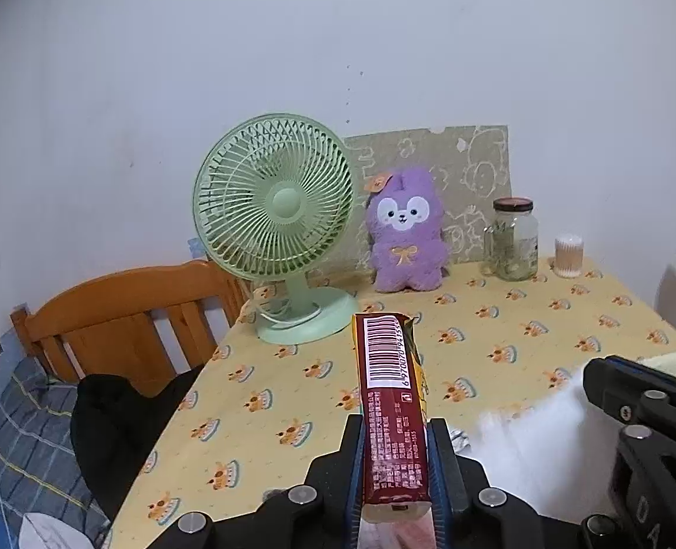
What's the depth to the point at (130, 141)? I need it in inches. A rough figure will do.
Approx. 27 inches
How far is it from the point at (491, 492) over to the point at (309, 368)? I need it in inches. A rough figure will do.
Approx. 16 inches
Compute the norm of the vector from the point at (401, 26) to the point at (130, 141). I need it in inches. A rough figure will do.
Approx. 24 inches
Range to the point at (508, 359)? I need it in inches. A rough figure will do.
Approx. 15 inches
